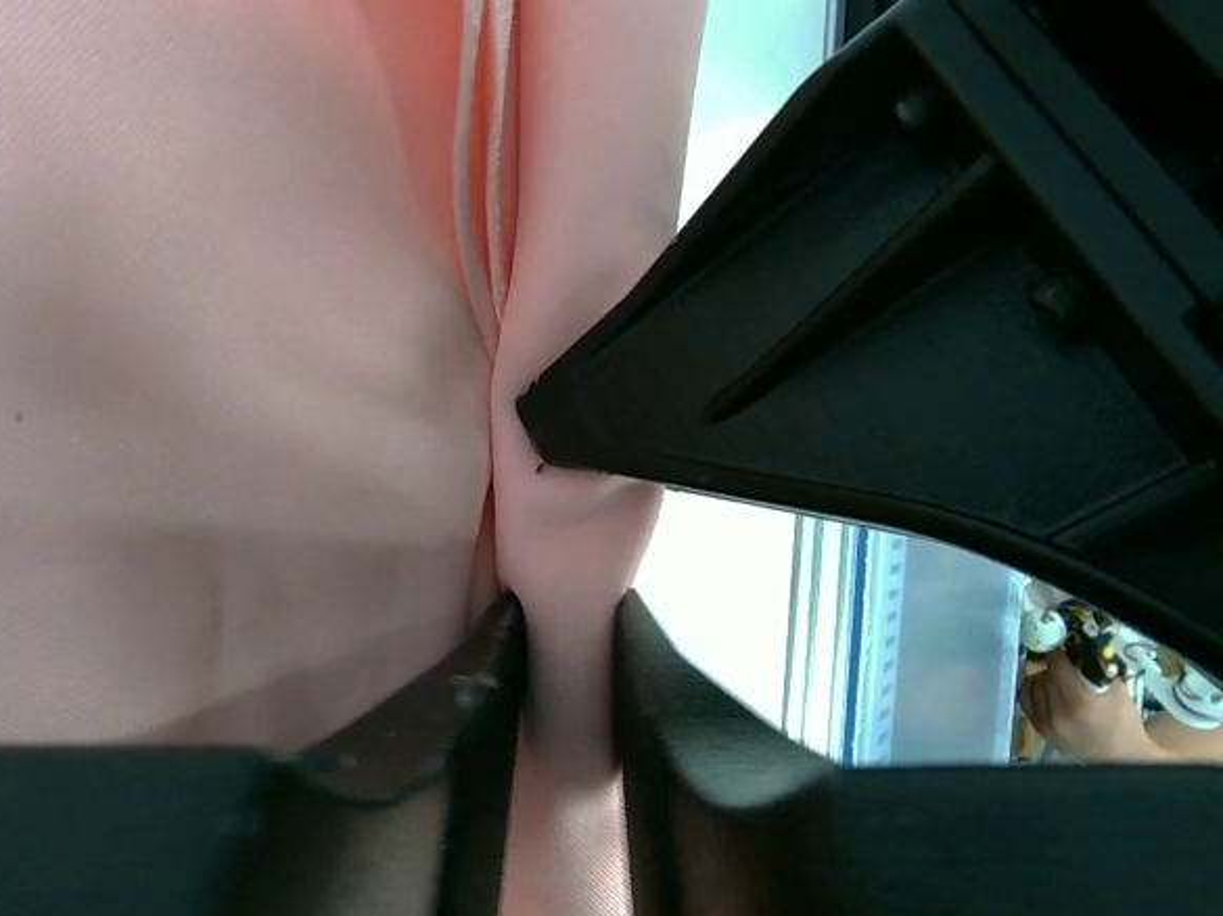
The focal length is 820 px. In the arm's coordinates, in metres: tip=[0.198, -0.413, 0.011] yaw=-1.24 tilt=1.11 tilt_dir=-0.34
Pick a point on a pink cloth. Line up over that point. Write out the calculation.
Pink cloth: pixel (235, 262)
Going straight down, the gripper lands at: (530, 603)
Gap right in the image ≈ -0.059 m
Gap up in the image ≈ 0.053 m
Image right, in the arm's axes = (cos(yaw), sin(yaw)) = (cos(-1.24), sin(-1.24)) = (0.325, -0.946)
Image up, in the arm's axes = (-sin(yaw), cos(yaw)) = (0.946, 0.325)
Move = gap right · image right + gap up · image up = -0.059 · (0.325, -0.946) + 0.053 · (0.946, 0.325) = (0.031, 0.073) m
Goal = tip + move = (0.198, -0.413) + (0.031, 0.073) = (0.229, -0.340) m
Distance to move = √(0.031² + 0.073²) = 0.079 m
Lined up to begin with (within 0.02 m)? 0.079 ≥ 0.02, so no
